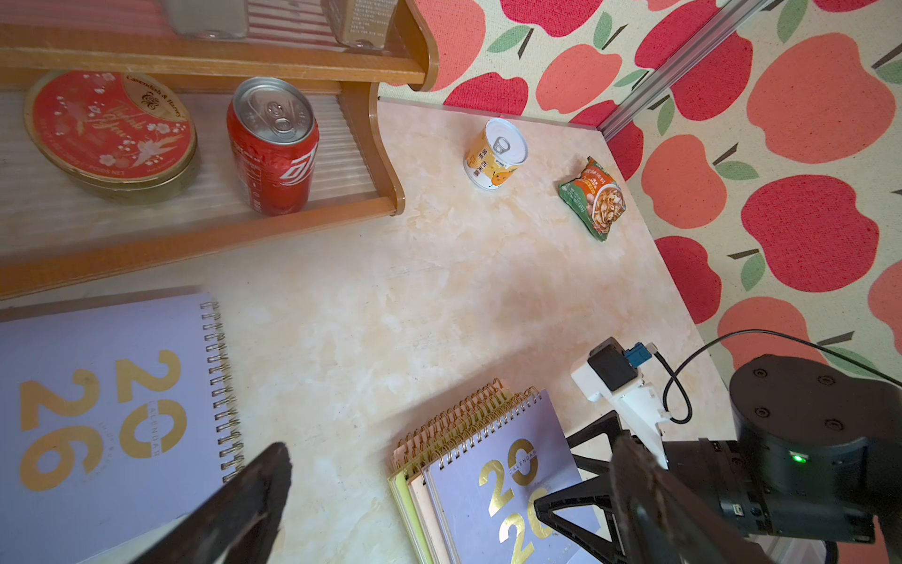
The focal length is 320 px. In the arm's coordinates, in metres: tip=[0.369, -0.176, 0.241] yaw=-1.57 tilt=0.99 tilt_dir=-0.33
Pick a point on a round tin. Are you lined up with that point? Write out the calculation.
Round tin: at (110, 128)
Spot straight below the gripper: (333, 443)
Gap right in the picture ≈ -0.206 m
Gap up in the picture ≈ 0.210 m
Picture right, in the arm's axes = (cos(yaw), sin(yaw)) = (cos(-1.57), sin(-1.57)) = (0.001, -1.000)
Picture up, in the arm's axes = (-sin(yaw), cos(yaw)) = (1.000, 0.001)
Move = gap right × picture right + gap up × picture up = -0.206 × (0.001, -1.000) + 0.210 × (1.000, 0.001) = (0.210, 0.206) m
Target = tip + move = (0.369, -0.176) + (0.210, 0.206) = (0.579, 0.030) m
Length of the move = √(0.210² + 0.206²) = 0.294 m
Lined up (within 0.02 m)? 0.294 ≥ 0.02, so no
